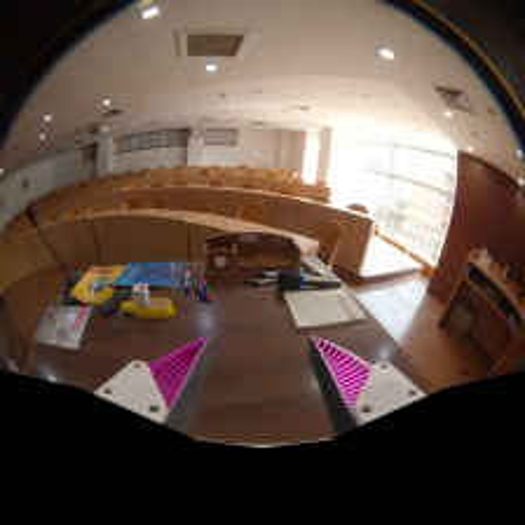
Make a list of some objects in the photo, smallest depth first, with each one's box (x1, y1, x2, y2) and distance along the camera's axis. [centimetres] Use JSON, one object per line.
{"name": "small white box", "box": [131, 284, 150, 307], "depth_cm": 51.2}
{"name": "yellow plastic bottle", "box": [120, 298, 176, 319], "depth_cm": 55.3}
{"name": "black remote control", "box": [101, 288, 129, 314], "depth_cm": 59.7}
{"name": "yellow book", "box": [70, 265, 124, 305], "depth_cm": 60.9}
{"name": "open notebook", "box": [284, 288, 366, 330], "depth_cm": 67.0}
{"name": "black microphone", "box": [277, 270, 340, 291], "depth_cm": 74.6}
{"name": "blue book", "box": [115, 262, 183, 288], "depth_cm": 76.7}
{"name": "wooden desk organizer", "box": [204, 232, 300, 274], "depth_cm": 79.3}
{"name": "wooden chair", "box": [312, 218, 345, 270], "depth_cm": 226.1}
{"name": "wooden chair", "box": [192, 199, 213, 213], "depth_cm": 259.2}
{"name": "wooden chair", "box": [237, 202, 267, 225], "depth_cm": 274.0}

